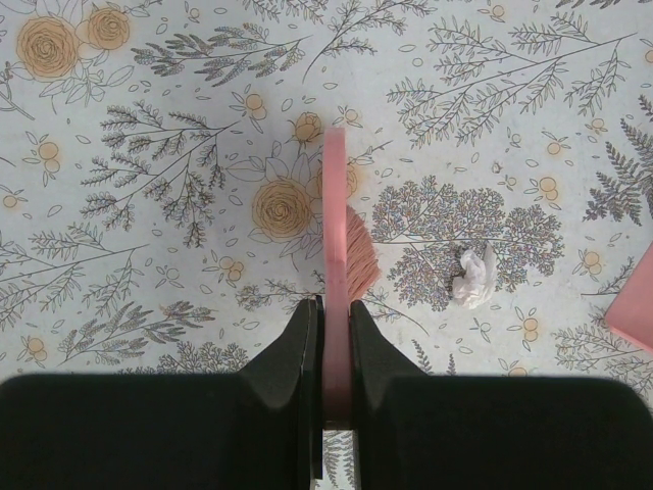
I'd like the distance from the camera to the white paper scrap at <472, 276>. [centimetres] Approximately 28.4 cm
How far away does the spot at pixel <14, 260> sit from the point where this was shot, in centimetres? Approximately 29.9 cm
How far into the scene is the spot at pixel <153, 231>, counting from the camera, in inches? Approximately 11.6 in
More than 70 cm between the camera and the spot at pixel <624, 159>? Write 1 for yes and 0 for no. 0
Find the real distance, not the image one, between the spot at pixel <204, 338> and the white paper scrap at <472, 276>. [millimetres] Approximately 184 mm
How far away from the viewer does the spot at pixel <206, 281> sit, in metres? Approximately 0.297 m
